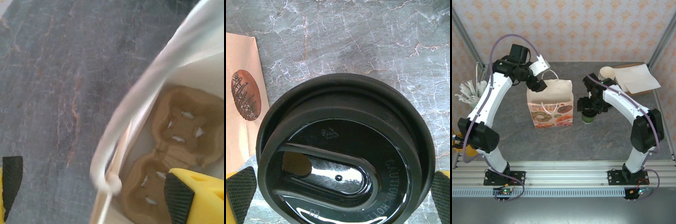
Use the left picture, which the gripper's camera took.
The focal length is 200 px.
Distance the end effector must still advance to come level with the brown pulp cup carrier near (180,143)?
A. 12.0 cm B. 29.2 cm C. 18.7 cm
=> C
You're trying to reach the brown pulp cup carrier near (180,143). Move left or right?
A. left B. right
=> B
